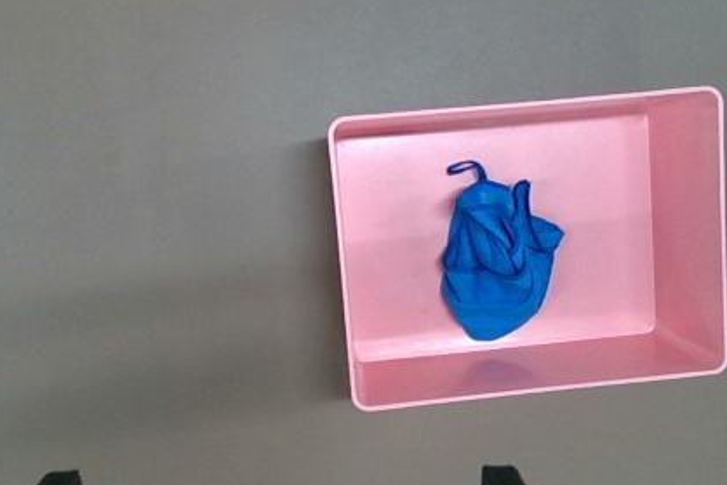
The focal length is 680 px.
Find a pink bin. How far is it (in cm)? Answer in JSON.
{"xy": [623, 167], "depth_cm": 63.7}
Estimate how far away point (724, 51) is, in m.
0.629
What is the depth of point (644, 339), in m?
0.648
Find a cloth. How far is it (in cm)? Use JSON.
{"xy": [500, 258], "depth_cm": 61.0}
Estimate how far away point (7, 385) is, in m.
0.641
